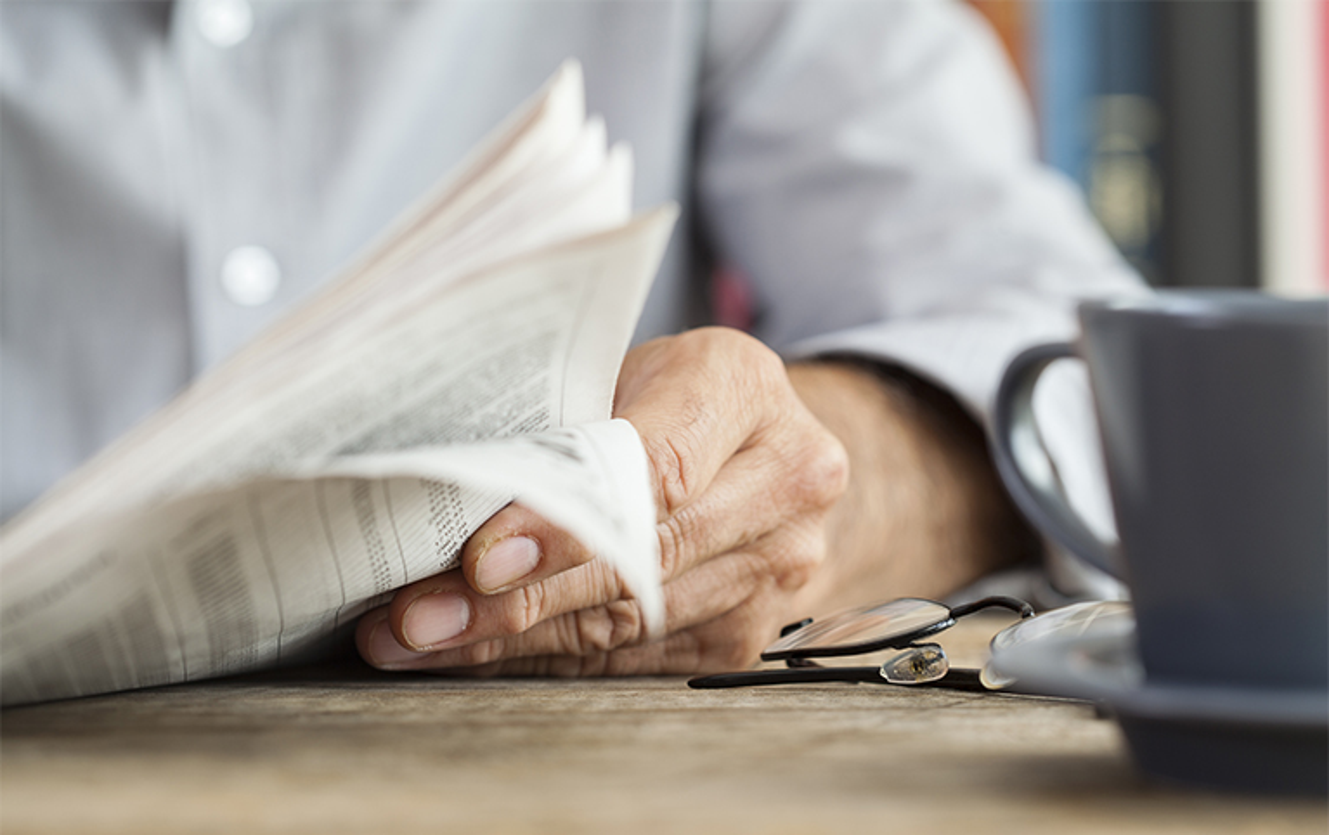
Could you estimate how far the eyeglass frame located at (862, 674) is from the camera?
A. 11 centimetres
B. 19 centimetres
C. 34 centimetres
D. 58 centimetres
C. 34 centimetres
